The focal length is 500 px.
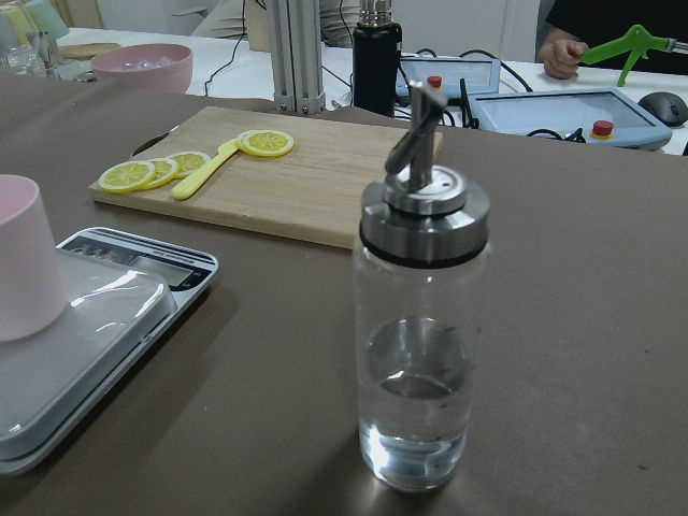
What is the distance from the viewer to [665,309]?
14.93 inches

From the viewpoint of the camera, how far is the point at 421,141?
18.0 cm

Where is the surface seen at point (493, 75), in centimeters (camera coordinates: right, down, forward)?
(31.1, -37.8, 103.9)

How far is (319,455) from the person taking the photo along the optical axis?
0.948 ft

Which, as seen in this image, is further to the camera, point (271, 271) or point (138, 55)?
point (138, 55)

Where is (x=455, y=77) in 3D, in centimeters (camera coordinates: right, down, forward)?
(23.1, -37.5, 104.3)

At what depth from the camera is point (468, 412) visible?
0.253 m

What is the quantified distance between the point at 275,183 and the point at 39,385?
0.292 m

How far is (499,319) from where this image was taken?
1.226 ft

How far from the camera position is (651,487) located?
0.883 ft

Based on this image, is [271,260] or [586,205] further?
[586,205]

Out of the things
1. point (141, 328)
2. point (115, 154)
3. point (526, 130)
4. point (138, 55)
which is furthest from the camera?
point (138, 55)

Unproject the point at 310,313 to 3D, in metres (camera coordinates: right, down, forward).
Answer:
(-0.027, 0.044, 0.383)

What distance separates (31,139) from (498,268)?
0.618 metres

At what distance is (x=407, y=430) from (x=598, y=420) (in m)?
0.140

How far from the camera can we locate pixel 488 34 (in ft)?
7.610

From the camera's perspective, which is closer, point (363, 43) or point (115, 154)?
point (115, 154)

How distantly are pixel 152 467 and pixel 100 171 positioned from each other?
40.7cm

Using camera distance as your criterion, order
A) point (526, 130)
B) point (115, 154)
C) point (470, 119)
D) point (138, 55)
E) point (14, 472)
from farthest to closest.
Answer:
1. point (138, 55)
2. point (526, 130)
3. point (470, 119)
4. point (115, 154)
5. point (14, 472)

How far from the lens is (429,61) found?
1.134 m

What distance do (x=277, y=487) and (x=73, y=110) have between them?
2.242 feet

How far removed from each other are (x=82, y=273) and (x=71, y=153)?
1.064ft

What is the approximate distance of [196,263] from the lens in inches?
15.78
